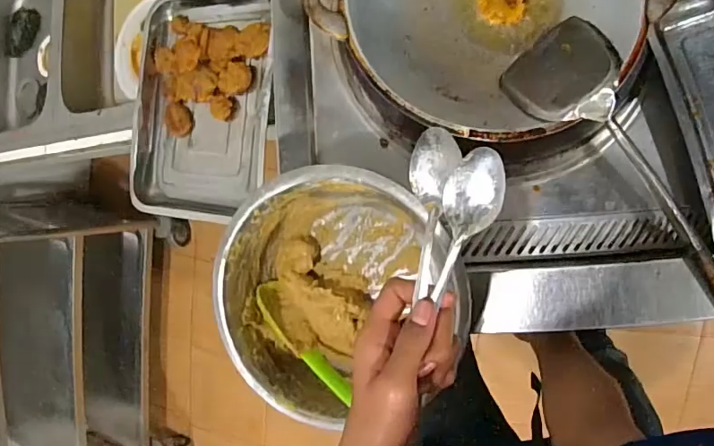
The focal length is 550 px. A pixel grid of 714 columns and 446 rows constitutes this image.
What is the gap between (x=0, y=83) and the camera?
111.0cm

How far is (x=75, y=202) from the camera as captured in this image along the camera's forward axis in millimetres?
1536

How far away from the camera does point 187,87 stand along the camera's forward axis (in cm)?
79.7

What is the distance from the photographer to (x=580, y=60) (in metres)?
0.521

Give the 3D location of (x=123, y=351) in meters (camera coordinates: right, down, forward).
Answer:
(-0.684, 0.394, 1.501)

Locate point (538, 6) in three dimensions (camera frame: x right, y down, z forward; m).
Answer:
(0.211, -0.242, 0.570)

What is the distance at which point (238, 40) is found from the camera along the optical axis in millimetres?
760

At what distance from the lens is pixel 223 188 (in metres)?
0.831

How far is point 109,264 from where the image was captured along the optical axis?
5.020 feet

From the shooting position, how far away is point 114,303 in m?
1.518

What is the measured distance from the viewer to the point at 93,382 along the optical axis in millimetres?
1561
